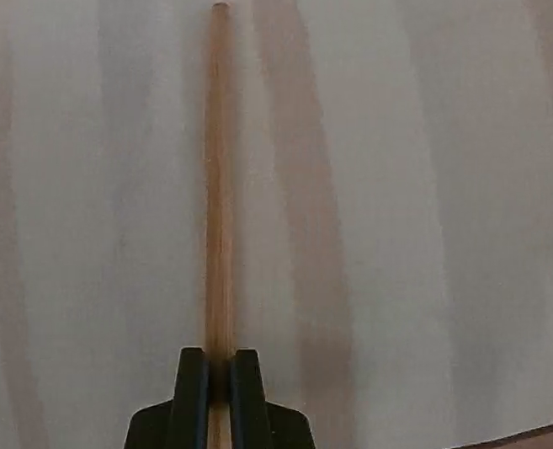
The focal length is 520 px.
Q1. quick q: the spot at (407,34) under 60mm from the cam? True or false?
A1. false

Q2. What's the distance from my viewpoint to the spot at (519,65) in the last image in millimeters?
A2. 130

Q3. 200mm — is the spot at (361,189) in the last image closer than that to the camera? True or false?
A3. true

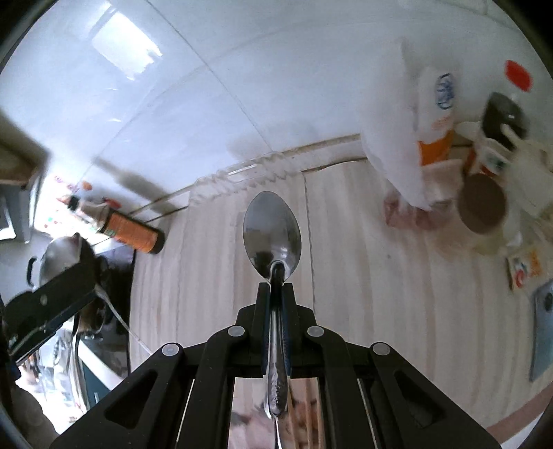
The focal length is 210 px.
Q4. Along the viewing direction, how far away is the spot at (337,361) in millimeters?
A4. 58

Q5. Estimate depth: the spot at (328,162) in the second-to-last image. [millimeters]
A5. 132

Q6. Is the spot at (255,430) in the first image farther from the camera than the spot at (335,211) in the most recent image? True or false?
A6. false

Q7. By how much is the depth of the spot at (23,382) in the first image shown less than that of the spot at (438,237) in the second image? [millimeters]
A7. 59

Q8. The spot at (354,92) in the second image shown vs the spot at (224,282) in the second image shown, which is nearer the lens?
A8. spot at (354,92) in the second image shown

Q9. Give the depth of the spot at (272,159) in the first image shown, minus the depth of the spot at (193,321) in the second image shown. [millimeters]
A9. -185

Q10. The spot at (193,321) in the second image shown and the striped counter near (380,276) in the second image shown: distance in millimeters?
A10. 291

